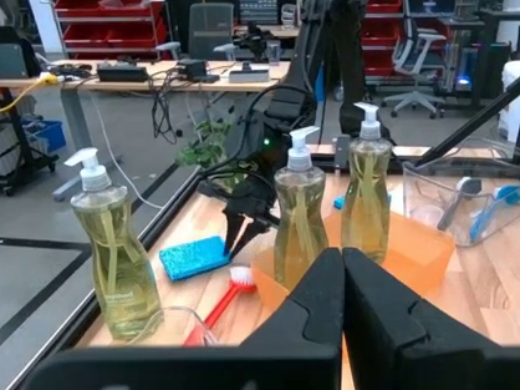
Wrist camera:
**Question:** Should the TCP slide left or right to align with the pump bottle near (x=125, y=287)?
**Answer:** Left.

**Question:** Which way in the onboard image, up or down, gets the tool pointing at the pump bottle near (x=125, y=287)?
**Answer:** Down.

**Question:** Looking down the gripper's axis, how far ahead of the tips is the pump bottle near (x=125, y=287)? Roughly is fine.
**Answer:** About 0.32 m.

